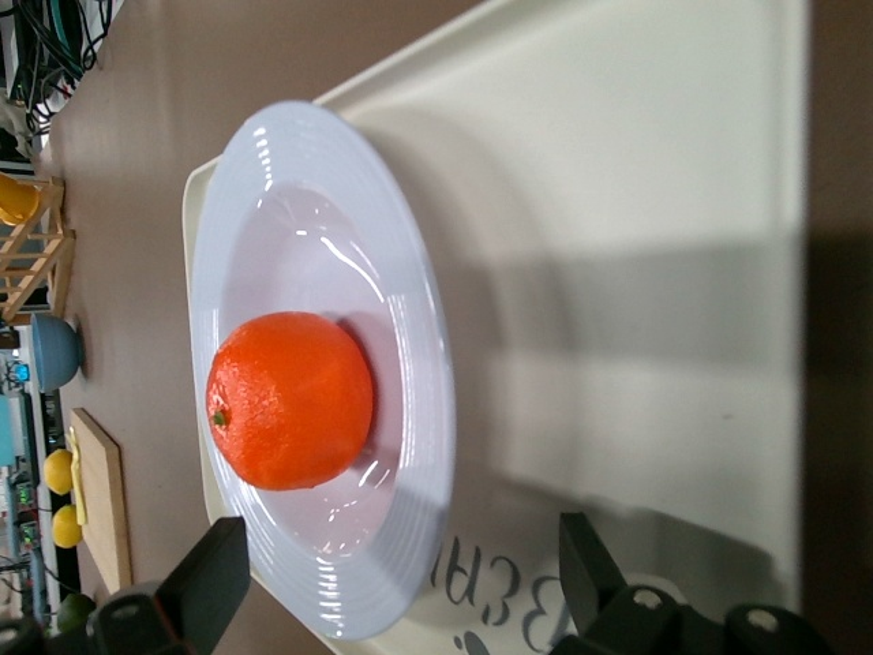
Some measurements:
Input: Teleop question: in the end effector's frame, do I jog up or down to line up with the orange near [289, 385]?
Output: up
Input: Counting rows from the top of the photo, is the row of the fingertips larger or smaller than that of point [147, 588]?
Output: smaller
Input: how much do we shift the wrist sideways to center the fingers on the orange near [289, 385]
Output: 4.5 cm to the left
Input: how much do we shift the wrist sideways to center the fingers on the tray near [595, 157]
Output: 5.4 cm to the right
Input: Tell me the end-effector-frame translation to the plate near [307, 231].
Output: 5.1 cm to the left, 9.6 cm up, 10.0 cm forward
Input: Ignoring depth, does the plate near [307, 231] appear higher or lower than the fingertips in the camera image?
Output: higher
